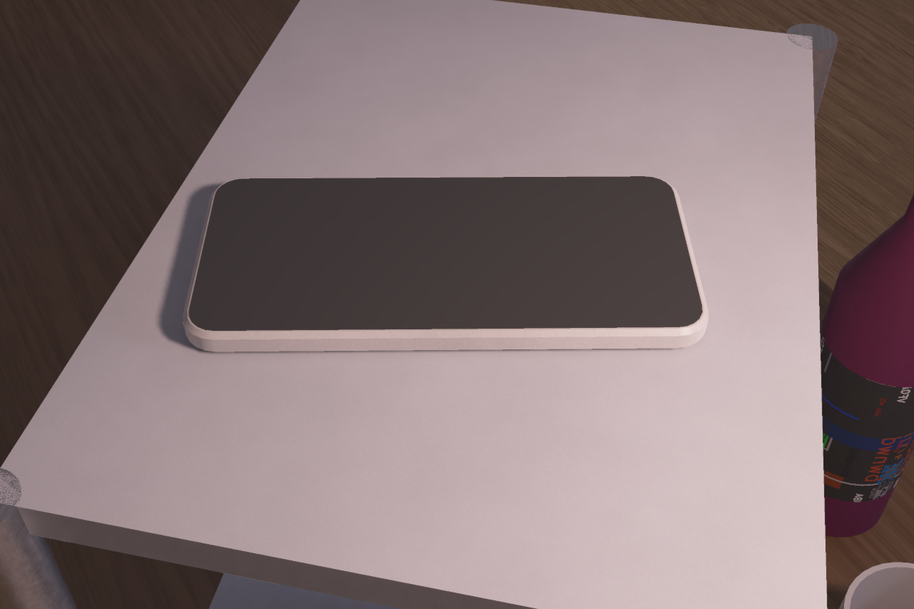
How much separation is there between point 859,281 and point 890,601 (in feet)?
0.58

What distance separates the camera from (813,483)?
0.28 meters

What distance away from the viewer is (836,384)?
0.64 metres

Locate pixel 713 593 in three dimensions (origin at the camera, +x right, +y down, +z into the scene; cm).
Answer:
(6.1, 6.8, 25.9)

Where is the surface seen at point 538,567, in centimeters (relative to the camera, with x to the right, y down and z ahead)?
(2.0, 6.3, 26.4)

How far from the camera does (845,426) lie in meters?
0.65

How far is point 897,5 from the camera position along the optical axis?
279.6 centimetres

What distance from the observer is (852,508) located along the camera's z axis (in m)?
0.70

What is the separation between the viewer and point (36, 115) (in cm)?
106.2

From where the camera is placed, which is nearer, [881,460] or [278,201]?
[278,201]

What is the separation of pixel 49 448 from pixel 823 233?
2.05m

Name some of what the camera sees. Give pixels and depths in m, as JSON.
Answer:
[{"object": "phone", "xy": [444, 265], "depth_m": 0.328}]

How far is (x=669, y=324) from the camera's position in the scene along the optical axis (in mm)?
311

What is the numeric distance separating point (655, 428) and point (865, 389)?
379mm

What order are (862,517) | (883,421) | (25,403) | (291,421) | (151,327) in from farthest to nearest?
(25,403) → (862,517) → (883,421) → (151,327) → (291,421)

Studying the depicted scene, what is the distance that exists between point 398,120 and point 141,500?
0.580 feet

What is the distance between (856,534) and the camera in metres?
0.72

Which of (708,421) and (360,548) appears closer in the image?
(360,548)
